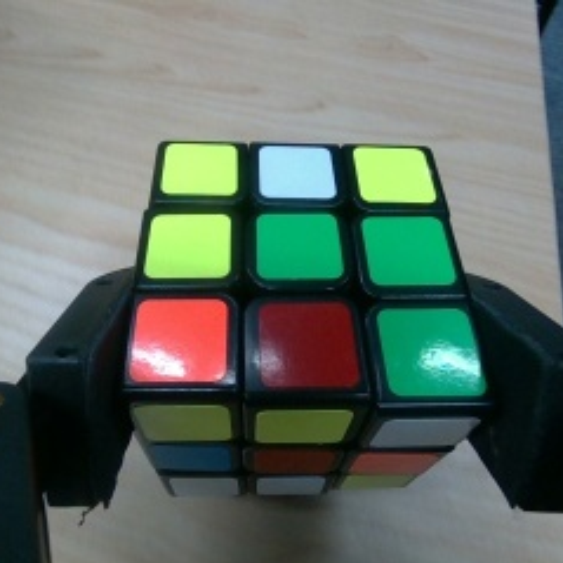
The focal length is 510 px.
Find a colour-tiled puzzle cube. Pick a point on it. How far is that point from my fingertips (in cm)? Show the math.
Where the fingertips would meet: at (280, 312), depth ≈ 11.2 cm
Colour-tiled puzzle cube: at (305, 385), depth ≈ 6.8 cm
Forward = object depth − fingertip depth = 6.8 − 11.2 = -4.4 cm
Right of the fingertips ≈ 0.0 cm
Down from the fingertips ≈ 0.7 cm
Straight-line distance = √(forward² + right² + down²) = √((-4.4)² + 0.0² + 0.7²) = 4.5 cm
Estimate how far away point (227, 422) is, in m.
0.074
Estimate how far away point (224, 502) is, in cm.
14.1
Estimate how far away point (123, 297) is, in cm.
8.0
